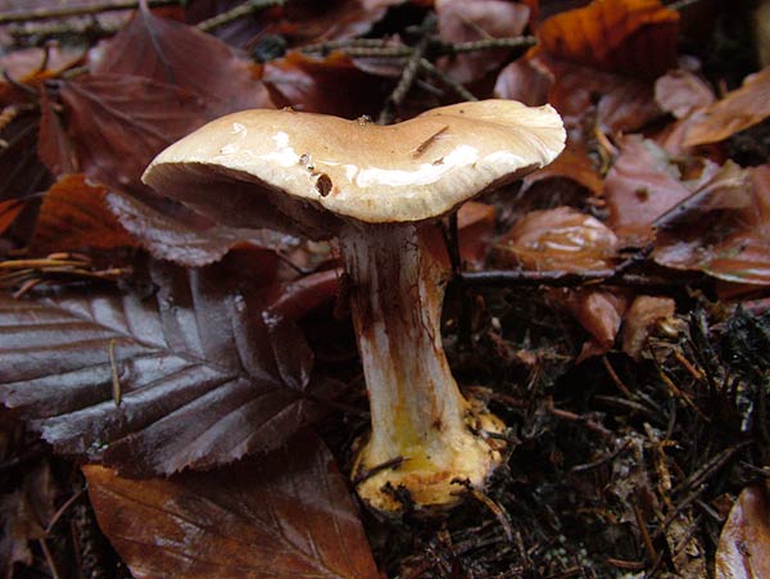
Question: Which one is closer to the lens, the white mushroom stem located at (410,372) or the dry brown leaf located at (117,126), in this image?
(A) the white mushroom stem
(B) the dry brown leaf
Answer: A

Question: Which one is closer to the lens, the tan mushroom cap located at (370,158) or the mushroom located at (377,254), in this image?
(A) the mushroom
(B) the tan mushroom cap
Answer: B

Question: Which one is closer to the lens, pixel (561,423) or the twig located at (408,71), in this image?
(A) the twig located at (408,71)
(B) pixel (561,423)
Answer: B

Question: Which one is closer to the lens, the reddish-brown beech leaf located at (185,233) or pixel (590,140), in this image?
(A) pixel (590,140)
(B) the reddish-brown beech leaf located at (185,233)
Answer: B

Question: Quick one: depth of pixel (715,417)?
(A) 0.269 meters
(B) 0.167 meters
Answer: B

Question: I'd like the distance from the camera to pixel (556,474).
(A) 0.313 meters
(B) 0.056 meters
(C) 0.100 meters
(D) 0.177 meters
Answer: D

